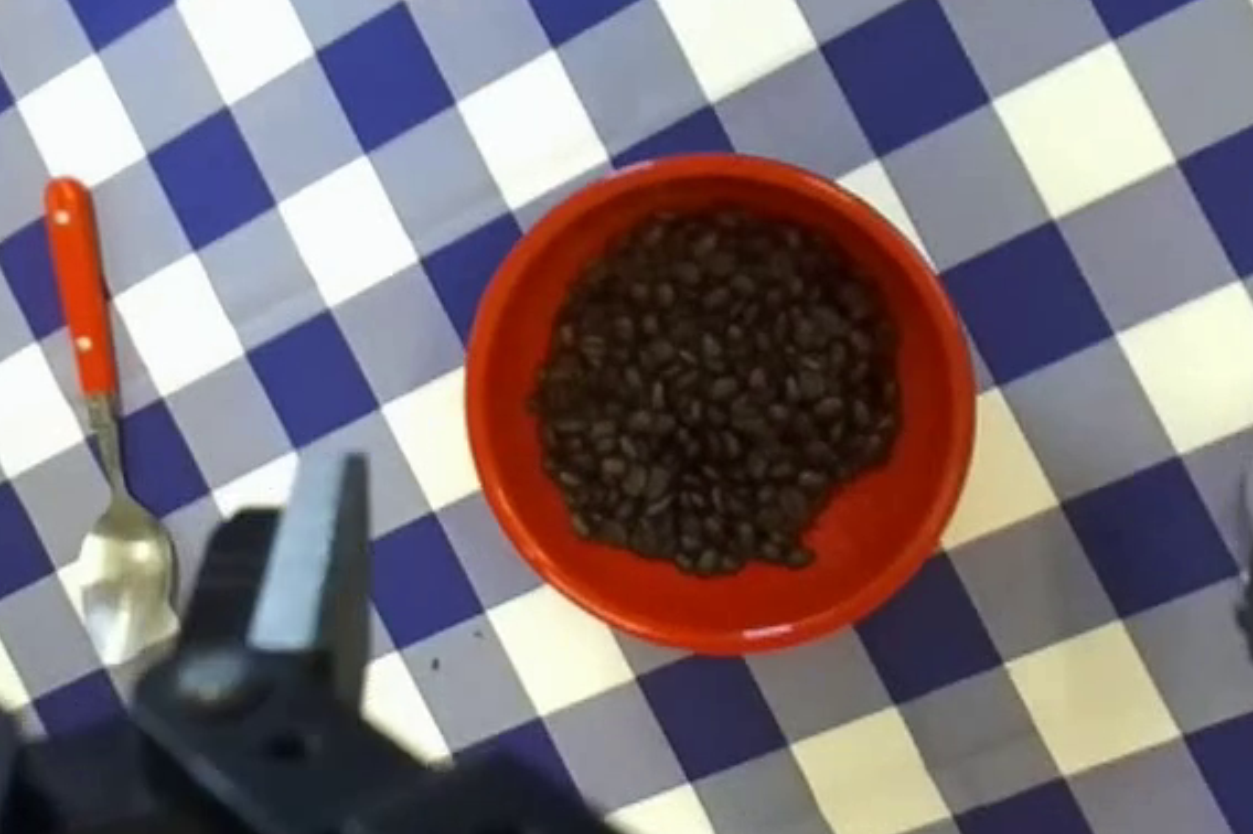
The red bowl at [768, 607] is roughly 16.7 cm across.
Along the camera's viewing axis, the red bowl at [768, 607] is 54.0 cm out.
